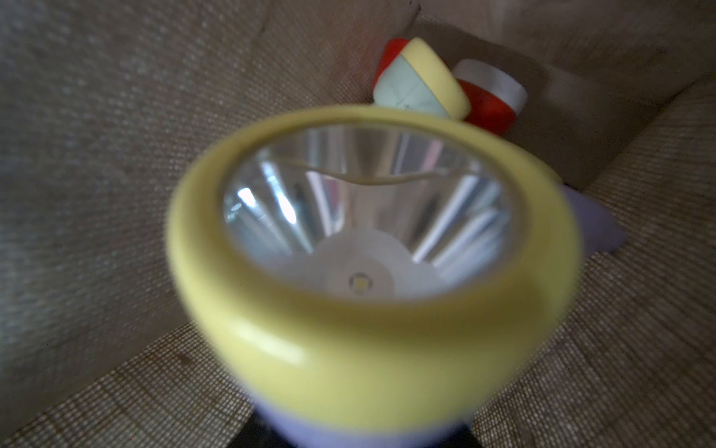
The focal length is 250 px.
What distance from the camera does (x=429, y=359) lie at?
2.62 inches

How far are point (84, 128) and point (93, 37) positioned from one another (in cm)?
1.9

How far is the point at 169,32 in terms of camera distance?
0.205 ft

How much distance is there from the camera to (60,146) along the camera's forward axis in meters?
0.058

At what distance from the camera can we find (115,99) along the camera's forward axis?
6.1 centimetres

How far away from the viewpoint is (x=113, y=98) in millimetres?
61

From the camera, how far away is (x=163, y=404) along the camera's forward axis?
0.118m

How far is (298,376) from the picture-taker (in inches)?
2.53

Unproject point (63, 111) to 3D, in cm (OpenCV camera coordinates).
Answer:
(-6.5, -2.3, 5.6)

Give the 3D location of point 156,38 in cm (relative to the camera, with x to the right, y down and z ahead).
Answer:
(-4.8, -4.2, 6.1)

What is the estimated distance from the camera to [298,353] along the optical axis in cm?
6.5

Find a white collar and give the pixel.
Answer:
[498, 82]

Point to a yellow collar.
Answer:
(436,76)
